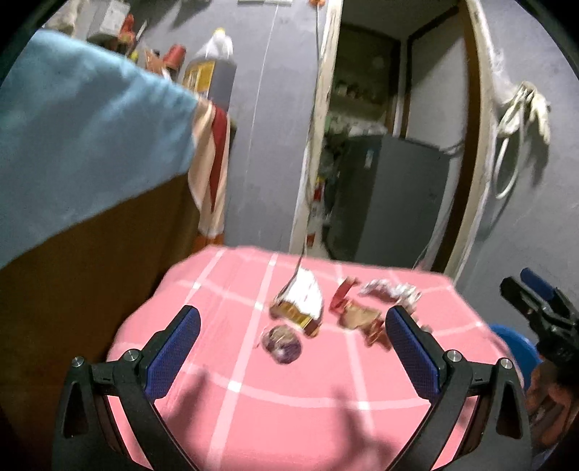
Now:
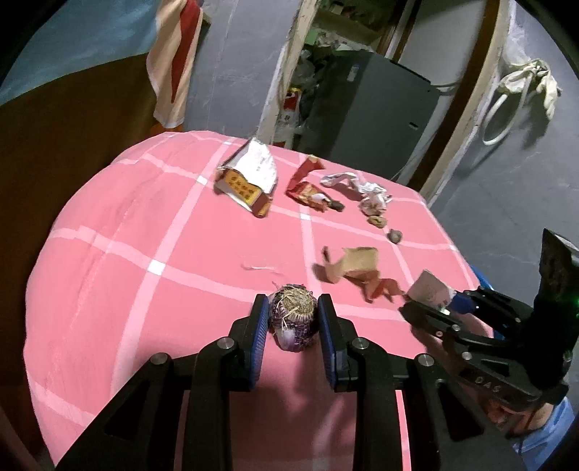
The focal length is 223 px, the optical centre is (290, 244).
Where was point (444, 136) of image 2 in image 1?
[461, 202]
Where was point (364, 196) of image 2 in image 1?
[396, 298]
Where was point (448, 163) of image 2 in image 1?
[469, 228]
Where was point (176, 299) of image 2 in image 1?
[254, 410]
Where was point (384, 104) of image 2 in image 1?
[402, 184]
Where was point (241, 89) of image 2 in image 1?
[272, 194]
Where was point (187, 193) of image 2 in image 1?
[248, 320]
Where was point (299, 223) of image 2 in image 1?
[344, 337]
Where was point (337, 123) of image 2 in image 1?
[362, 211]
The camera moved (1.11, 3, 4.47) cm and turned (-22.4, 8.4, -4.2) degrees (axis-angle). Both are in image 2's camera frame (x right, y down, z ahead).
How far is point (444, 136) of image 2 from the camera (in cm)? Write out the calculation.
Match in image 1: (461, 202)
Lens distortion: too large to triangulate
Estimated depth ≈ 68.4 cm
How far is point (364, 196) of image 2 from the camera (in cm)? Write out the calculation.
Match in image 1: (396, 298)
Lens distortion: too large to triangulate
Estimated depth ≈ 28.8 cm
